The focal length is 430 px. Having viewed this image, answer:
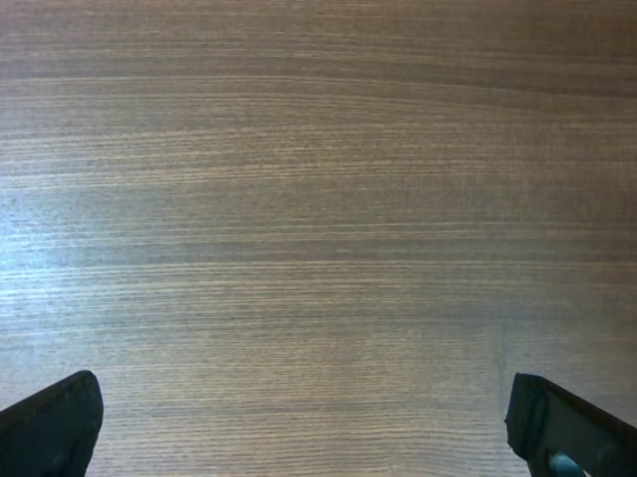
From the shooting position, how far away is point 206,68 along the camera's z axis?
0.992 feet

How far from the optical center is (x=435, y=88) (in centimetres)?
30.8

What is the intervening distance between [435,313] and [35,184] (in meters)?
0.287

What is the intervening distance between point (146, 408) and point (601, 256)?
326 millimetres

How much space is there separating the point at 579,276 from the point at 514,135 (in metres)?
0.108

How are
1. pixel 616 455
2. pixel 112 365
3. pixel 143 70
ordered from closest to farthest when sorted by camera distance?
pixel 616 455 < pixel 112 365 < pixel 143 70

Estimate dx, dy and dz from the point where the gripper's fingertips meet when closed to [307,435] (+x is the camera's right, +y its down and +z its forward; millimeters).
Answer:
(-6, 94, 186)

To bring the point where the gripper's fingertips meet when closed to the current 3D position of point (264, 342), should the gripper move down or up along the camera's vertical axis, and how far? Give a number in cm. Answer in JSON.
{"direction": "down", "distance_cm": 3.5}

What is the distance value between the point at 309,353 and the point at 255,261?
0.233ft

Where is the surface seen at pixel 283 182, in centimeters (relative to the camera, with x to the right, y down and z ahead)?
(-2.4, -3.9, 29.7)

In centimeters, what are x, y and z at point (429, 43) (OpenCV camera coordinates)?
(8.0, -14.2, 31.1)

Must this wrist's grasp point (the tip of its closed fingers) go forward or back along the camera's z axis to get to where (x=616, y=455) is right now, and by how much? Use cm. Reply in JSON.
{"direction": "back", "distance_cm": 2.9}

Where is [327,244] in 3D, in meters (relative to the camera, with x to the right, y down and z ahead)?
(0.006, 0.004, 0.294)

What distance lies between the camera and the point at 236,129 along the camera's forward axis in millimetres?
299

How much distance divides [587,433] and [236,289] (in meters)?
0.238

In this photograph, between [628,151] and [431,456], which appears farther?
[628,151]

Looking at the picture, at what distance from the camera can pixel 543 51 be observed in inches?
12.36

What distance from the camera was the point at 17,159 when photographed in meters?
0.291

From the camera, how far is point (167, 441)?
277 millimetres

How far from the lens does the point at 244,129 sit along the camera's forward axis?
29.9 cm

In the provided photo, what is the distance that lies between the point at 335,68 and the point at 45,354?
0.909 ft

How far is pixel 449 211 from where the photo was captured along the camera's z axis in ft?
0.983

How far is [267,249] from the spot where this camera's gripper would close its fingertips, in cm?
20.2

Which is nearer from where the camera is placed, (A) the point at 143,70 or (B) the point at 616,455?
(B) the point at 616,455

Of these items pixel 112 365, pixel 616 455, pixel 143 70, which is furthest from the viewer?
pixel 143 70

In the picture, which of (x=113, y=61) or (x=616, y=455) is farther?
(x=113, y=61)

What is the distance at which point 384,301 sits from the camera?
0.292 m
